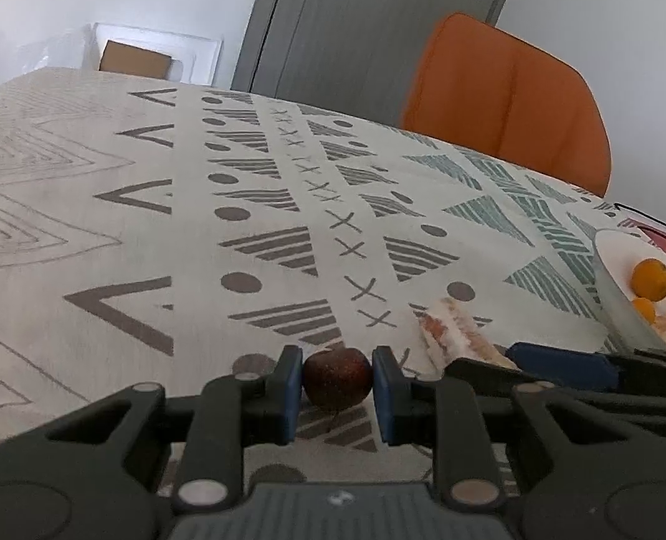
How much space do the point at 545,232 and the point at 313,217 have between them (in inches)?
8.75

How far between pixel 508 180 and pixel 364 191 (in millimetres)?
219

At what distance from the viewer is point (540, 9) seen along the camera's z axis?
4.267 feet

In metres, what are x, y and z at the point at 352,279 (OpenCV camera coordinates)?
(0.010, 0.005, 0.235)

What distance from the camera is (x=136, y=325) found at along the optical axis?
16.6 cm

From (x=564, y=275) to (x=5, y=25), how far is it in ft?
5.82

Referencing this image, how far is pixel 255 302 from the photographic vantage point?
198mm

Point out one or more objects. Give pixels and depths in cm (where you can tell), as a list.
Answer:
- small dark red fruit [336,377]: 13.4 cm
- plate [615,260]
- orange chair [509,99]: 76.5 cm

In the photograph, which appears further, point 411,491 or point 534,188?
point 534,188

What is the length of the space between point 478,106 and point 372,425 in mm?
687

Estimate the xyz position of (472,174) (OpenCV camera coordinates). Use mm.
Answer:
(133, -90, 423)

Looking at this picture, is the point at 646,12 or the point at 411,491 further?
the point at 646,12

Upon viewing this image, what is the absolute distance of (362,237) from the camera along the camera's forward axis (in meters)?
0.26

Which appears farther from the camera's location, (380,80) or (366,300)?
(380,80)

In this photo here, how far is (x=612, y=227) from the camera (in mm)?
464

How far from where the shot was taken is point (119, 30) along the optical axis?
1290 mm

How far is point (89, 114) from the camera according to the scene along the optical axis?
29.3 centimetres

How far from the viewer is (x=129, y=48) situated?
1.31 meters
